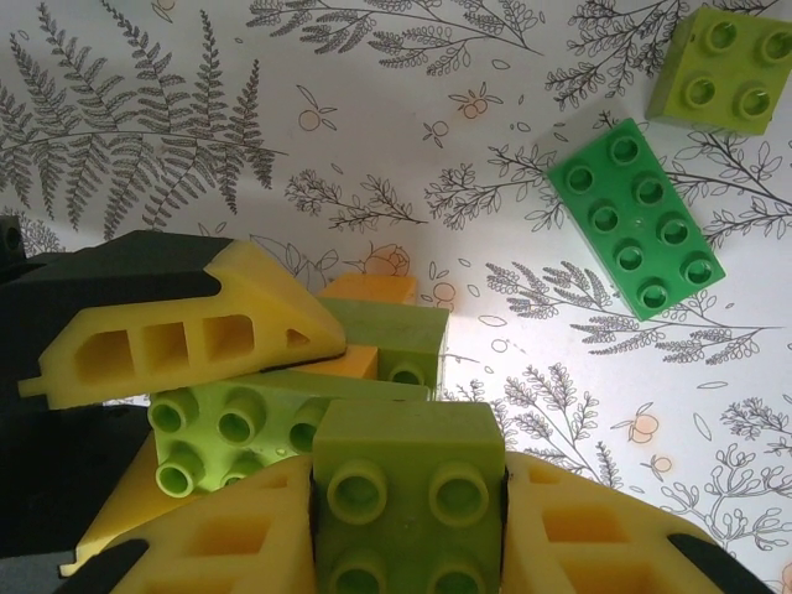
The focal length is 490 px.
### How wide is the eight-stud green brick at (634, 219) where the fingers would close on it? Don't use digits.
Three centimetres.

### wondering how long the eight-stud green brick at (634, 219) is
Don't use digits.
Six centimetres.

